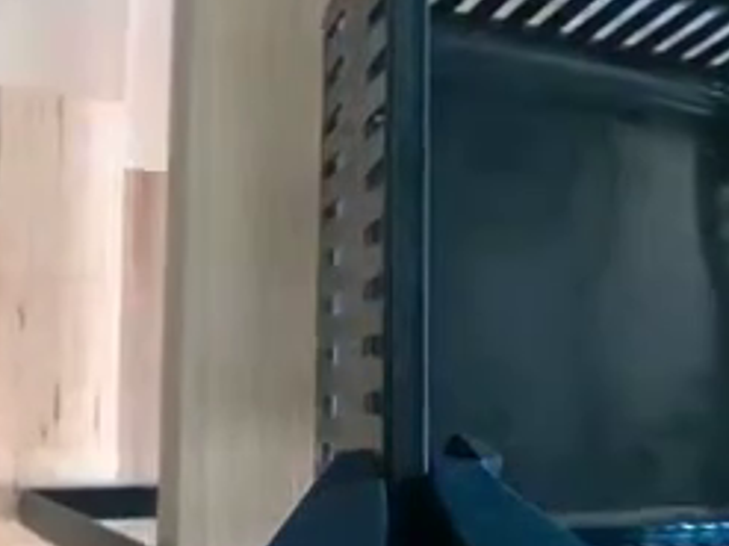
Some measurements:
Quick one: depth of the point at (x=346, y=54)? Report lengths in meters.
0.141
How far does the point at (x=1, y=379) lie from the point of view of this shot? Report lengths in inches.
11.9
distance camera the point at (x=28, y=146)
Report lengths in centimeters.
31.4
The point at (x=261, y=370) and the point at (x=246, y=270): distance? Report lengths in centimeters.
2.0
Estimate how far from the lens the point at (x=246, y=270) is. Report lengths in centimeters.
18.5
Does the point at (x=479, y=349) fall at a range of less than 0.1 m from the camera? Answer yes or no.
no
